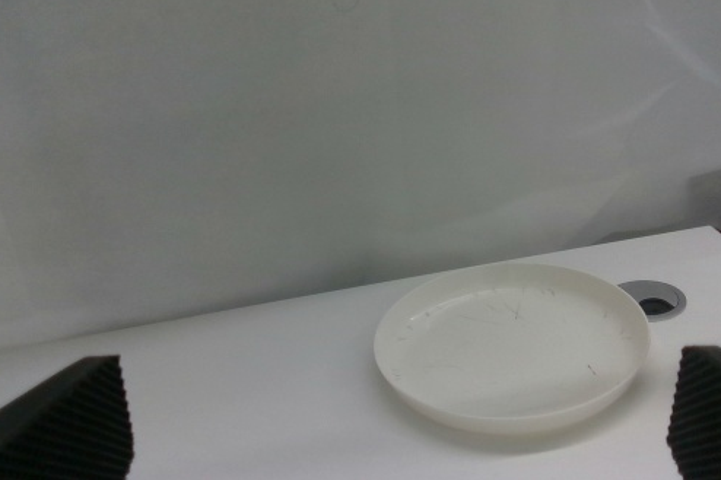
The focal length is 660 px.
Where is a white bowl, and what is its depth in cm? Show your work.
Pixel: (513, 342)
Endpoints: (374, 348), (647, 348)
Size in pixels = 647 − 374 = 273 px
True size ≈ 17.6 cm
Depth = focal length × true size / size in pixels = 660 × 17.6 / 273 = 42.5 cm
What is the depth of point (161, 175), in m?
0.547
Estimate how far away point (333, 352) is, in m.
0.496
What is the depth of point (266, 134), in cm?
54.2
